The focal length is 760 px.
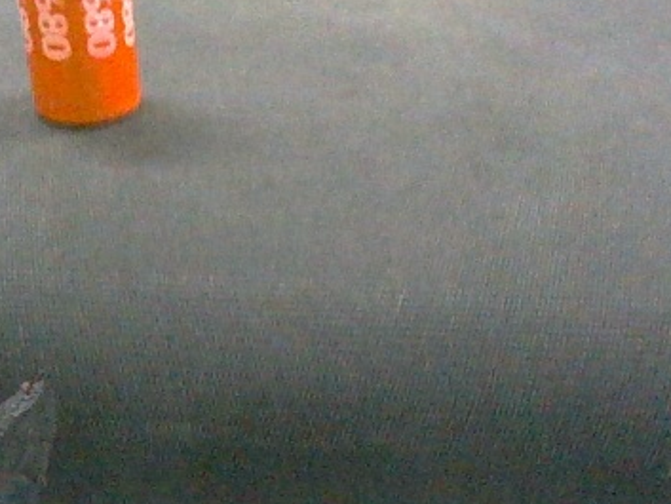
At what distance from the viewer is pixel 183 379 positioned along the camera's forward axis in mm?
205

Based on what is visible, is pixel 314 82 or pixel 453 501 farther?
pixel 314 82

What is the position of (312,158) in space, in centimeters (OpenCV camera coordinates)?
(-0.9, -3.5, 29.1)

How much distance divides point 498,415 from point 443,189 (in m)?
0.088

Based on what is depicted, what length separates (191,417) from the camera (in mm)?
207

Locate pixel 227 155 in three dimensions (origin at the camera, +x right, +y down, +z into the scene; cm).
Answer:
(-4.2, -3.7, 29.0)

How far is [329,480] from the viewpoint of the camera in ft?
0.721

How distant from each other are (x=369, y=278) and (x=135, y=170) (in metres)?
0.103

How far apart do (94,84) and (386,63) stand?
158 millimetres

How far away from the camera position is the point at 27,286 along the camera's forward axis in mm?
217

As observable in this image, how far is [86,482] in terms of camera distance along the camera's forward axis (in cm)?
21.7

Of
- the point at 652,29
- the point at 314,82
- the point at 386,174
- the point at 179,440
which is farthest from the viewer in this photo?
the point at 652,29

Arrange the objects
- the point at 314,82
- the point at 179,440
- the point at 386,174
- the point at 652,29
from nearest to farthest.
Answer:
the point at 179,440
the point at 386,174
the point at 314,82
the point at 652,29

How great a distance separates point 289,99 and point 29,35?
0.113 metres

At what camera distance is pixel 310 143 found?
30.3 centimetres

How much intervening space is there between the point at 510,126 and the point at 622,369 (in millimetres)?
136

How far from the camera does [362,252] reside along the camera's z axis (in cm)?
23.8

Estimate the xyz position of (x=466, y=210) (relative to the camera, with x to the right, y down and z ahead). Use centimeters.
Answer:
(4.4, -1.4, 26.3)

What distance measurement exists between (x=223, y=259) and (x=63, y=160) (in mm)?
90

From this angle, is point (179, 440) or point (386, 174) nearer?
point (179, 440)

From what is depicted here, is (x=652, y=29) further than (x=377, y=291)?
Yes

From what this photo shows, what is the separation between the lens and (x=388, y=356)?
216 millimetres

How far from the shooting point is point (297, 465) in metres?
0.216
